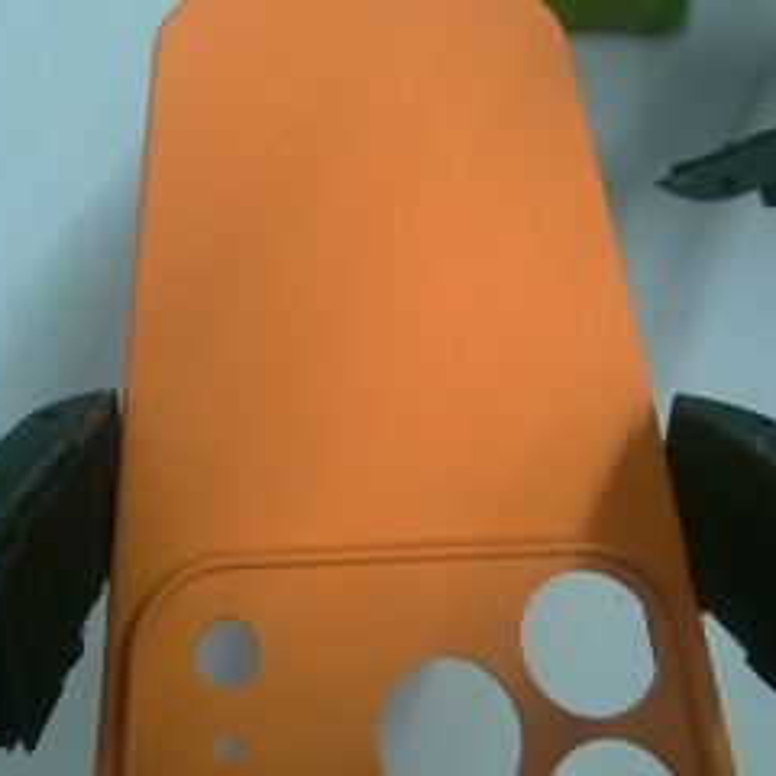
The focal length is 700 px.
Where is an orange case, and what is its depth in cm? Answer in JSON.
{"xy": [392, 447], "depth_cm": 8.0}
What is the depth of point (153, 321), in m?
0.085
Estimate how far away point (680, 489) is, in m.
0.082
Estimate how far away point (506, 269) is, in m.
0.089
